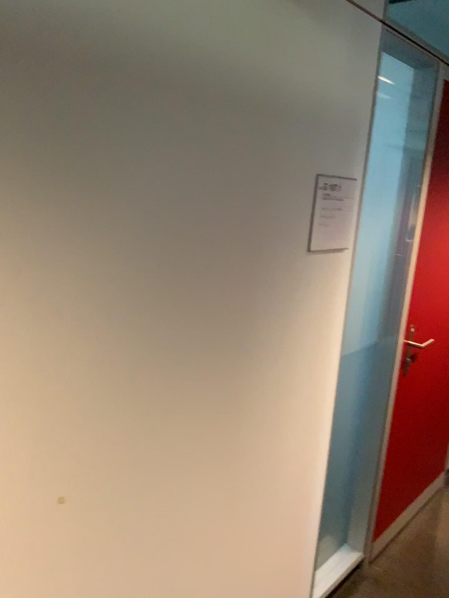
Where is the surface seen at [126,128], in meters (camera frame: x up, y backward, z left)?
(0.29, -0.89, 0.17)

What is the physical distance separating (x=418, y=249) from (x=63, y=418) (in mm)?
1563

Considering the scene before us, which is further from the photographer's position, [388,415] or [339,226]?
[388,415]

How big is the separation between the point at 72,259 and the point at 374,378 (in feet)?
5.14

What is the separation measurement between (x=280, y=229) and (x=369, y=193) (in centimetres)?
74

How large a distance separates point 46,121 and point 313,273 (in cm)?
89

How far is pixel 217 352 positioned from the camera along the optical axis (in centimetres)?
120

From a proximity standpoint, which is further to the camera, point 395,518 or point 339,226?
point 395,518

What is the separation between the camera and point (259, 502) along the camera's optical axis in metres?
1.48

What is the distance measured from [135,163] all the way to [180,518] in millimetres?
855

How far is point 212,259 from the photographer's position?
113 cm

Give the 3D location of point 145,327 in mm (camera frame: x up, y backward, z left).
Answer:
(-71, -1015, 161)

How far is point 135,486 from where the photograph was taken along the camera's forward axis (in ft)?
3.54

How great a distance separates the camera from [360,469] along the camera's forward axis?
7.18 feet

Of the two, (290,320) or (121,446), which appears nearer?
(121,446)

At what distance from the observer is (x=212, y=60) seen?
1.01 metres

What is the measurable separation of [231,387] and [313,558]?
116 centimetres

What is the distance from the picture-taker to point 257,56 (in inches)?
43.4

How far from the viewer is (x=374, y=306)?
6.61 feet

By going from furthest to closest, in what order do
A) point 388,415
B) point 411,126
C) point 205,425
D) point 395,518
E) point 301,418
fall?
point 395,518, point 388,415, point 411,126, point 301,418, point 205,425

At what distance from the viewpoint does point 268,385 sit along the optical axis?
4.56ft

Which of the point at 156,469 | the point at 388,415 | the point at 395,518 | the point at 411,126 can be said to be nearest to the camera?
the point at 156,469

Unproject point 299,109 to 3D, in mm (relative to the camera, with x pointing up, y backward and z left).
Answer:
(464, -1259, -192)
